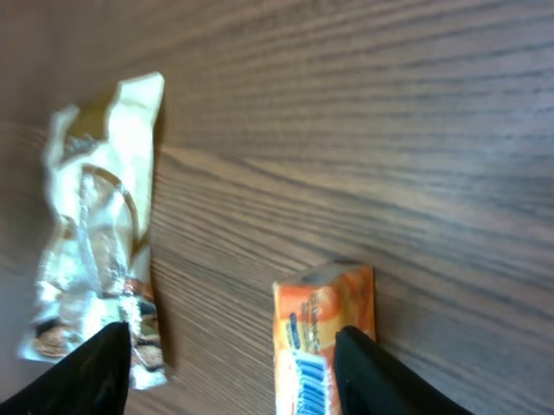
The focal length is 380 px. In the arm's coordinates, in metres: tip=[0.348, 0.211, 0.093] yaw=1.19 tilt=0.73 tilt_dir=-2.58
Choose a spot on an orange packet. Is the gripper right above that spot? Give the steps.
Orange packet: at (324, 301)
Where the gripper would land: (320, 298)
Error right in the image ≈ 0.001 m
Error up in the image ≈ -0.001 m
Image right, in the arm's axes = (cos(yaw), sin(yaw)) = (cos(1.19), sin(1.19)) = (0.372, 0.928)
Image up, in the arm's axes = (-sin(yaw), cos(yaw)) = (-0.928, 0.372)
Move = error right × image right + error up × image up = 0.001 × (0.372, 0.928) + (-0.001) × (-0.928, 0.372) = (0.001, 0.001) m
Goal = tip + move = (0.348, 0.211) + (0.001, 0.001) = (0.349, 0.212) m
Distance to move = √(0.001² + 0.001²) = 0.001 m
Lined up (within 0.02 m)? 0.001 < 0.02, so yes
